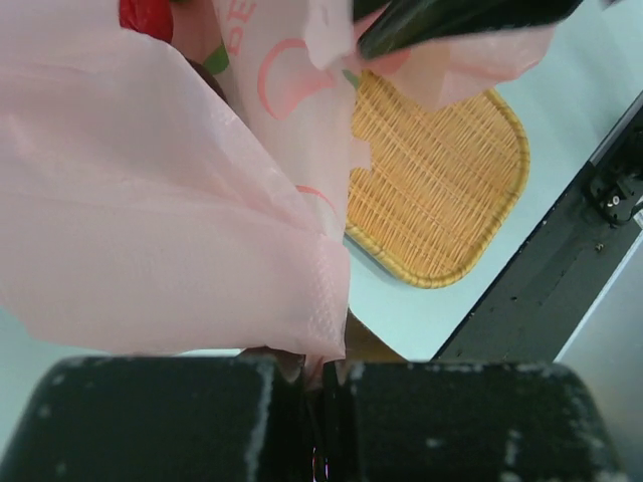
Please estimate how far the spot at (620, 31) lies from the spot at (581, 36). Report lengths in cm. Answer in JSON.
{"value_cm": 6.8}
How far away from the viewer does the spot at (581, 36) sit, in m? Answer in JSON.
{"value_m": 0.430}
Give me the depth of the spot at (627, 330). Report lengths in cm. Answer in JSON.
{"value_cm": 46.8}
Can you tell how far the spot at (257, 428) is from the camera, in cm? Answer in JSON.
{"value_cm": 3.2}
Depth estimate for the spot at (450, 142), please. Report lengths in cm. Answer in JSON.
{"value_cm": 36.3}
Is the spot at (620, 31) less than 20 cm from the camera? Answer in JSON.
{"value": false}
